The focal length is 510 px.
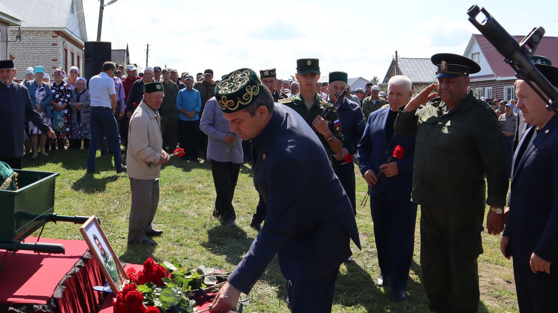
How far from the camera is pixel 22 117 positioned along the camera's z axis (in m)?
6.40

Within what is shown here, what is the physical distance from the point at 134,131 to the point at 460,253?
3.49 meters

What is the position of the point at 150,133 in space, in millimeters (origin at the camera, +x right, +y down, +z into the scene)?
(-1469, -264, 5700)

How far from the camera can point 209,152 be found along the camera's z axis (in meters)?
7.00

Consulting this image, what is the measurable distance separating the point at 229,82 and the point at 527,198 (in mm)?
2136

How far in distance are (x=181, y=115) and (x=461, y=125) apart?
30.0ft

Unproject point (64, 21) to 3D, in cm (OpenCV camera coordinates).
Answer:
(-1129, -710, 2553)

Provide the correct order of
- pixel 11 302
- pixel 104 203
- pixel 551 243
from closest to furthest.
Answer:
pixel 11 302 → pixel 551 243 → pixel 104 203

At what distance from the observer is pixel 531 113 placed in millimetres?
3574

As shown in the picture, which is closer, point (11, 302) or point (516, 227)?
point (11, 302)

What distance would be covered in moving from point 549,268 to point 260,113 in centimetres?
203

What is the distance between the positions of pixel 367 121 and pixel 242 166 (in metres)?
6.94

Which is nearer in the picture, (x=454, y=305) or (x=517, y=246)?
(x=517, y=246)

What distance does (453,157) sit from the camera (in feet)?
13.8

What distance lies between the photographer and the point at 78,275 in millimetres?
3152

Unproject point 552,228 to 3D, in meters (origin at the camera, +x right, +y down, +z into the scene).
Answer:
(1.64, 0.43, 3.29)

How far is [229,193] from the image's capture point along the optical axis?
285 inches

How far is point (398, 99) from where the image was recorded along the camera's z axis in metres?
5.18

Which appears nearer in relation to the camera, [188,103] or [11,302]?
[11,302]

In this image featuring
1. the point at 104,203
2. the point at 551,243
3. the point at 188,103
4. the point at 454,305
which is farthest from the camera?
the point at 188,103

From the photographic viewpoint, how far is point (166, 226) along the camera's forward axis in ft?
22.6

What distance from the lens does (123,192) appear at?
841 cm

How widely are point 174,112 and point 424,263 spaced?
29.6 feet
